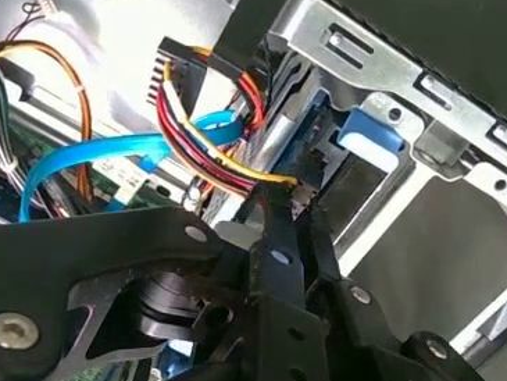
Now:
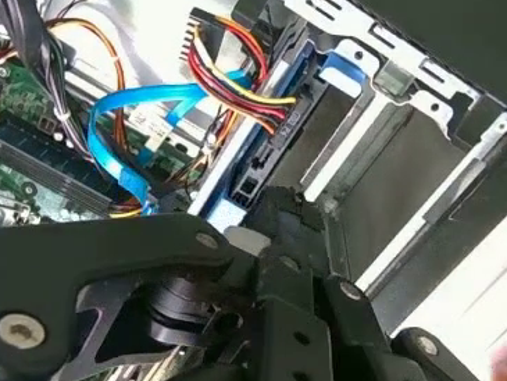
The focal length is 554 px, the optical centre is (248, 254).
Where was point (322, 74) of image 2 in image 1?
[342, 140]
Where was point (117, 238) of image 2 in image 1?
on the gripper
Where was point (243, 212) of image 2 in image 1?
hidden
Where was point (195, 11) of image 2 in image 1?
[166, 43]
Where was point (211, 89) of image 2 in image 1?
[185, 154]
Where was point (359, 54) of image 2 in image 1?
[395, 113]
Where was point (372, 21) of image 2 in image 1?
[419, 70]
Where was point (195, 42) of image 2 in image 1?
[164, 85]
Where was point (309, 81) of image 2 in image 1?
[322, 146]
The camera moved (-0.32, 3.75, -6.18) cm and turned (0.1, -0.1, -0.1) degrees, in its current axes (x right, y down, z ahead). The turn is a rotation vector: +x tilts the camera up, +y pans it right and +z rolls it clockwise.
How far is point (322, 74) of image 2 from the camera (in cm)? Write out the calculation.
In image 1: (342, 140)
Lens distortion: small
Corrected for the turn = (342, 140) rotated by (-0.1, 0.1, 0.1) degrees = (343, 141)
Parallax in y = 141 - 74 = 67 px
Pixels from centre = 141 - 254 = -113 px
Depth = (focal length · move down - pixels from centre · move ahead) / parallax = (554 · 3.75 - (-113) · (-6.18)) / 67 = (2077.5 - 698.34) / 67 = 1379.16 / 67 = 20.6 cm
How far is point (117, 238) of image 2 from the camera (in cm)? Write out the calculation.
In image 1: it moves with the camera, so can't triangulate
Depth ≈ 9.8 cm
